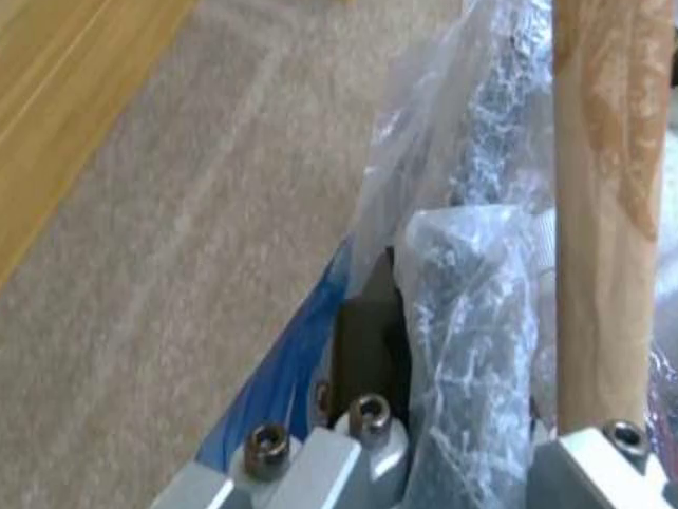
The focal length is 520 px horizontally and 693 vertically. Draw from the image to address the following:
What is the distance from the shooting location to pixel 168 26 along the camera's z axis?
598 millimetres

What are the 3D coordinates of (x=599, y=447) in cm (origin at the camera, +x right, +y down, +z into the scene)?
(4.3, 2.4, 8.1)

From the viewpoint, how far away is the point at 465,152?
0.393 feet

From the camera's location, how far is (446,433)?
0.088 meters

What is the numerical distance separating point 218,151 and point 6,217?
199mm

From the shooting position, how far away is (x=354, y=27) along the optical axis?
67.4 centimetres

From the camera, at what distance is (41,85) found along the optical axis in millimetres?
458

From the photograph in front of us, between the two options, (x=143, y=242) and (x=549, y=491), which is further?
(x=143, y=242)

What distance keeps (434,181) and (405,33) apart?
602 millimetres

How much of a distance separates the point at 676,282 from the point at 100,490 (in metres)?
0.423

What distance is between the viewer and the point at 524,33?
0.121 meters

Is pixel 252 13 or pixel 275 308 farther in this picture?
pixel 252 13

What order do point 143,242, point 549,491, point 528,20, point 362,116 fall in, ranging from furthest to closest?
point 362,116 → point 143,242 → point 528,20 → point 549,491

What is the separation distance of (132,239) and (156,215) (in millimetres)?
29

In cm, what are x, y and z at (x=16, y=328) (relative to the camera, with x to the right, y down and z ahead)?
(-28.5, 5.0, 46.2)

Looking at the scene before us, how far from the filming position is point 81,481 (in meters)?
0.420

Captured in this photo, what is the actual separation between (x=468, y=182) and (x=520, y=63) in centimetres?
2.4

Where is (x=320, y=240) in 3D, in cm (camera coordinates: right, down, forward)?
(-1.9, -1.1, 55.2)

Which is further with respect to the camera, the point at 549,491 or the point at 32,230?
the point at 32,230

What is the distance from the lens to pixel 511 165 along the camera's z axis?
0.119m

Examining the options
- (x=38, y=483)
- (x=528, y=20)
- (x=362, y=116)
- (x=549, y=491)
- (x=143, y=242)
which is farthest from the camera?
(x=362, y=116)

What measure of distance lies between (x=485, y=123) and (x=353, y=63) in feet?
1.816

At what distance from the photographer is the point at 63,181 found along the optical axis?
0.514 m
